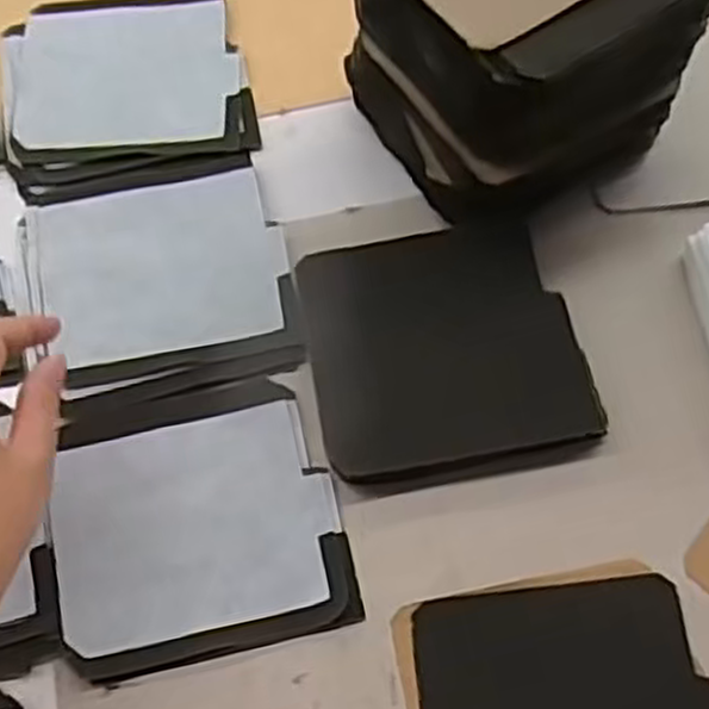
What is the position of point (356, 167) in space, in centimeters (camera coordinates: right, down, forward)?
(0.2, -10.7, 53.9)

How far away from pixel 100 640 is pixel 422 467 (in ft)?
0.576

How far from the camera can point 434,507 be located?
452 millimetres

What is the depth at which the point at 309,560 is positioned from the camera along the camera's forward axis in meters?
0.439

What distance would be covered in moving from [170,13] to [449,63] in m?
0.236

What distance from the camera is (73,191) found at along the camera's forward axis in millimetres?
548

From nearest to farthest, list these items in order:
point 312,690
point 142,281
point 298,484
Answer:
1. point 312,690
2. point 298,484
3. point 142,281

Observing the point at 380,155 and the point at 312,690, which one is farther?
the point at 380,155

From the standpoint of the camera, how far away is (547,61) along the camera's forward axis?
1.319 ft

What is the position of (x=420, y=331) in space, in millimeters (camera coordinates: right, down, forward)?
(35, -11, 487)

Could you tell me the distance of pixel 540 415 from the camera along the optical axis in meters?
0.460

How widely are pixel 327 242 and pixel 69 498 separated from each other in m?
0.193

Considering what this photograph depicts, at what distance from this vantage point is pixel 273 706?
41.1 cm

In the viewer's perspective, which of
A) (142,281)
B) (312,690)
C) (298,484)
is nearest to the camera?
(312,690)

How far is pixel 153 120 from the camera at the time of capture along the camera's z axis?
1.837ft

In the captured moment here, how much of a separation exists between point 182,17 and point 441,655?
0.417 metres

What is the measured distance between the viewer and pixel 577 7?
411 millimetres

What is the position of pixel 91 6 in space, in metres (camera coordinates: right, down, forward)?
(-0.167, -0.220, 0.607)

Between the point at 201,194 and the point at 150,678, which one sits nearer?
the point at 150,678

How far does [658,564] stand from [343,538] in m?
0.152

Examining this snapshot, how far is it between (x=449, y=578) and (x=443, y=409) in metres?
0.087

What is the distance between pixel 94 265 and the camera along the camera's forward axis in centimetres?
52.0

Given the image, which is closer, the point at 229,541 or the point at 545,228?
the point at 229,541
